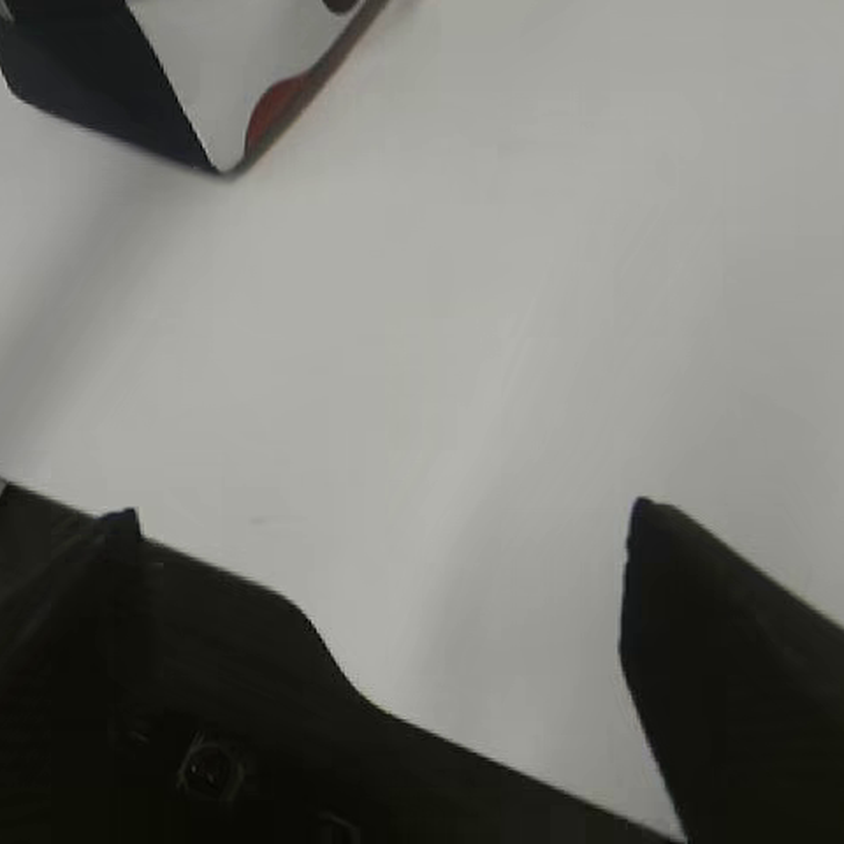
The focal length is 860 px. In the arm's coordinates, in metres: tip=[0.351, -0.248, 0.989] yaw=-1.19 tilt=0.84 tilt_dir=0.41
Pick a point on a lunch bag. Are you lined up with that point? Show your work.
Lunch bag: pixel (178, 80)
Where the gripper would land, going straight down: (393, 692)
Offset right in the picture ≈ -0.089 m
Offset up in the picture ≈ 0.251 m
Picture right, in the arm's axes = (cos(yaw), sin(yaw)) = (cos(-1.19), sin(-1.19)) = (0.372, -0.928)
Picture up, in the arm's axes = (-sin(yaw), cos(yaw)) = (0.928, 0.372)
Move = offset right × picture right + offset up × picture up = -0.089 × (0.372, -0.928) + 0.251 × (0.928, 0.372) = (0.200, 0.176) m
Goal = tip + move = (0.351, -0.248) + (0.200, 0.176) = (0.551, -0.072) m
Length of the move = √(0.200² + 0.176²) = 0.266 m
Lined up (within 0.02 m)? 0.266 ≥ 0.02, so no
